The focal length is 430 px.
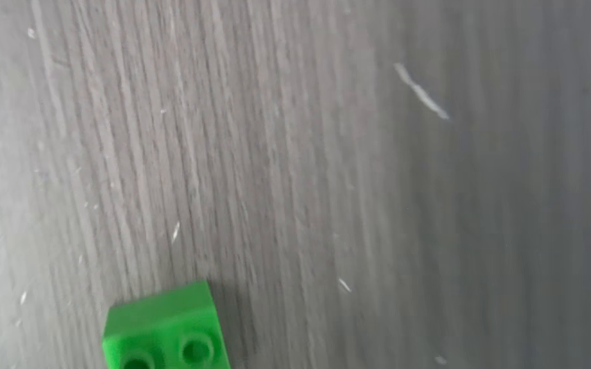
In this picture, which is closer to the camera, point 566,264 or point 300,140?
point 300,140

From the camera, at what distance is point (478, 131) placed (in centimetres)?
15.1

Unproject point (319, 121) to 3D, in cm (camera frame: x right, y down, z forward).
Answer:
(0.6, -1.8, 13.5)

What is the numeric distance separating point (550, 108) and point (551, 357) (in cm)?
7.8

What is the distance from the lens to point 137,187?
4.78 inches

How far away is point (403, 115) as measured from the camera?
143 millimetres

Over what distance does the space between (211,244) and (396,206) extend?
2.32 inches

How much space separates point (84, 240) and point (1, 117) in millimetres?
41

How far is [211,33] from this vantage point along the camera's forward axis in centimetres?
12.1

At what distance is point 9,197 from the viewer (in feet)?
0.363

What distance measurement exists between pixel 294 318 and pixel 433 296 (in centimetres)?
4.6

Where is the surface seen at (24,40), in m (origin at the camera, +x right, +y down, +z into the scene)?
(-0.075, -0.038, 0.105)

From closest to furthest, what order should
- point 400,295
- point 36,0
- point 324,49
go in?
1. point 36,0
2. point 324,49
3. point 400,295

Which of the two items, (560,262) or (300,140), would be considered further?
(560,262)

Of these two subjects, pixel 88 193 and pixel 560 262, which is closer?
pixel 88 193

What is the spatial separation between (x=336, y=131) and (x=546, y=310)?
93 mm

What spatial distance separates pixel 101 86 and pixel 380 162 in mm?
88

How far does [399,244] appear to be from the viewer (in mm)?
150

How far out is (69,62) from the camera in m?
0.110

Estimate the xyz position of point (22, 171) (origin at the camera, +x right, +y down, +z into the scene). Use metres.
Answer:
(-0.078, -0.003, 0.111)

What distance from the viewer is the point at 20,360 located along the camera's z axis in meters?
0.119

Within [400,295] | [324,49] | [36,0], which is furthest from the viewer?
[400,295]

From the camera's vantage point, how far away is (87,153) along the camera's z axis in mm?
115
